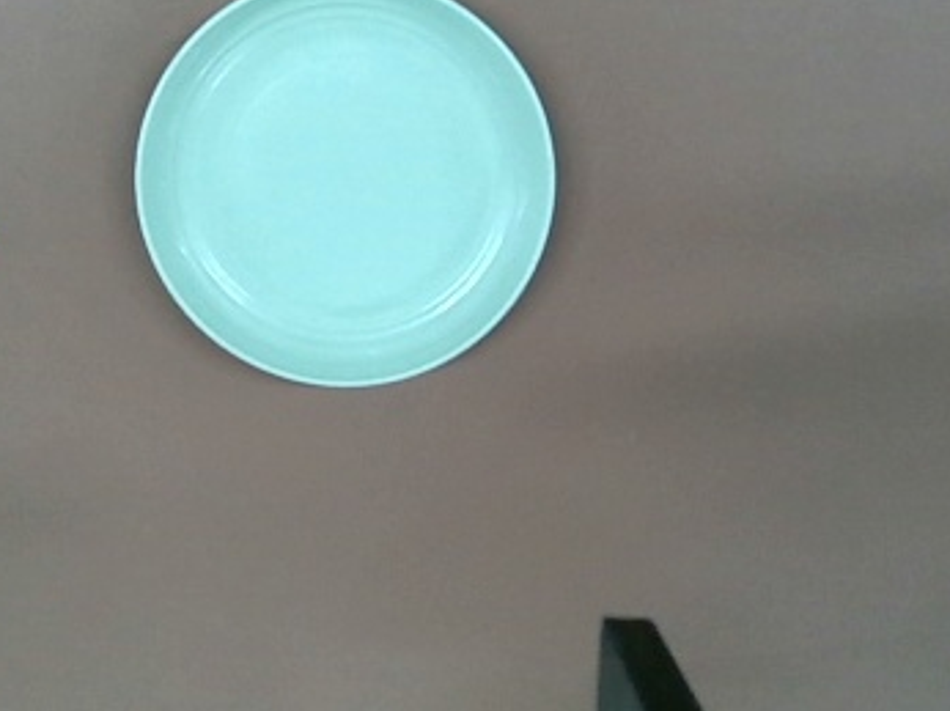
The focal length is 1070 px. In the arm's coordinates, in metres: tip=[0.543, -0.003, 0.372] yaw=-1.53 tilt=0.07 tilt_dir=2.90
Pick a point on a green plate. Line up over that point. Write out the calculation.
Green plate: pixel (344, 179)
Where the gripper would land: (352, 234)
Offset right in the image ~ -0.003 m
Offset up in the image ~ 0.028 m
Image right, in the arm's axes = (cos(yaw), sin(yaw)) = (cos(-1.53), sin(-1.53)) = (0.041, -0.999)
Image up, in the arm's axes = (-sin(yaw), cos(yaw)) = (0.999, 0.041)
Move = offset right * image right + offset up * image up = -0.003 * (0.041, -0.999) + 0.028 * (0.999, 0.041) = (0.028, 0.004) m
New position = tip + move = (0.543, -0.003) + (0.028, 0.004) = (0.571, 0.001) m
Distance to move = sqrt(0.028**2 + 0.004**2) = 0.028 m
Lined up already (within 0.02 m)? 0.028 >= 0.02, so no
